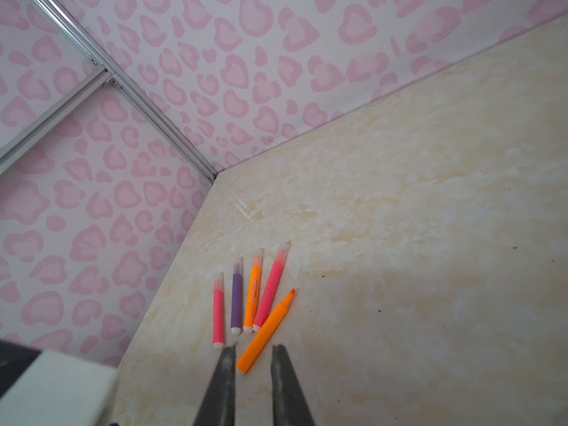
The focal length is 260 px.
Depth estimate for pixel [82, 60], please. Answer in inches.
Close to 23.8 inches.
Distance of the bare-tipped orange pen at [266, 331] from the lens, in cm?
Roughly 33.8 centimetres.
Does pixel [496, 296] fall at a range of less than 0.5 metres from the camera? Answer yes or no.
Yes
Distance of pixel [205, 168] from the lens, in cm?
Its depth is about 83.9 centimetres.
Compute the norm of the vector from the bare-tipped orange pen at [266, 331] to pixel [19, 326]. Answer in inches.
Looks like 20.4 inches.
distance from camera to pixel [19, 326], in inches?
Roughly 17.7 inches from the viewpoint.
